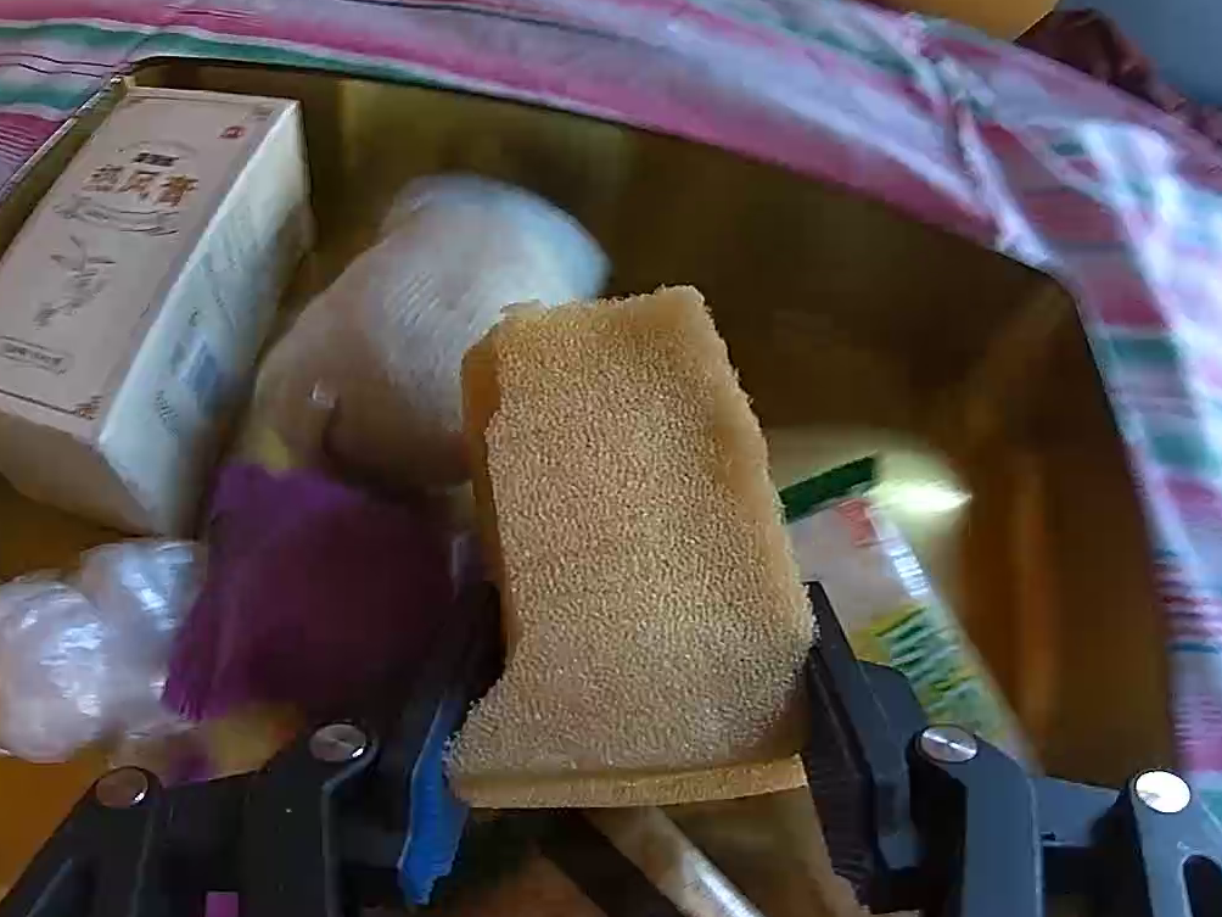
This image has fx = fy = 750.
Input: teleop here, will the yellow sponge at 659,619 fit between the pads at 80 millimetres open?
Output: yep
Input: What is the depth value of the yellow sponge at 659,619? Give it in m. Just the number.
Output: 0.095
